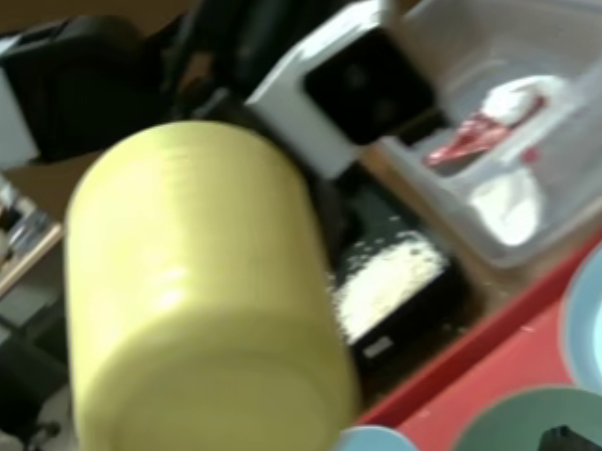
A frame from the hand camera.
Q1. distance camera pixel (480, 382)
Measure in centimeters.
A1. 44.6

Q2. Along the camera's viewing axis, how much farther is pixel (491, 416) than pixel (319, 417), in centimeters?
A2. 24.3

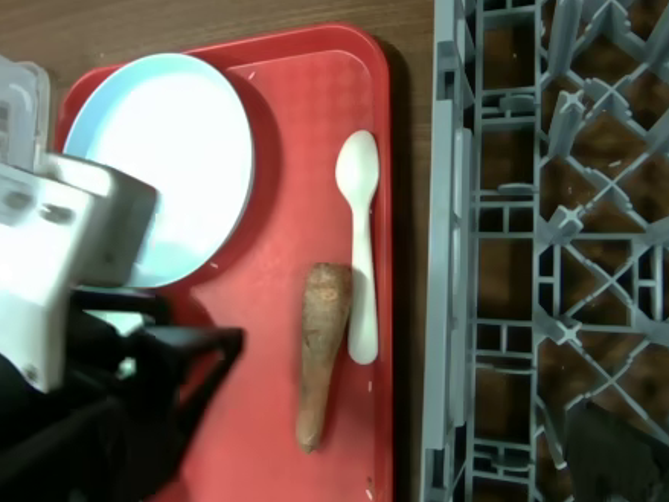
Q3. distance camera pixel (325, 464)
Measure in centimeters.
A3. 33.5

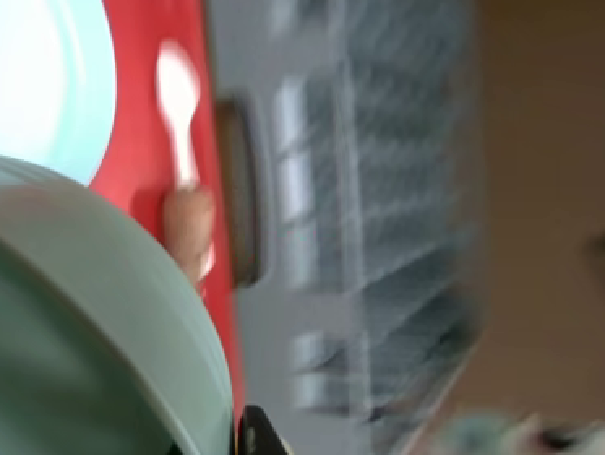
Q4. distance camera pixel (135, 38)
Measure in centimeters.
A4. 33.0

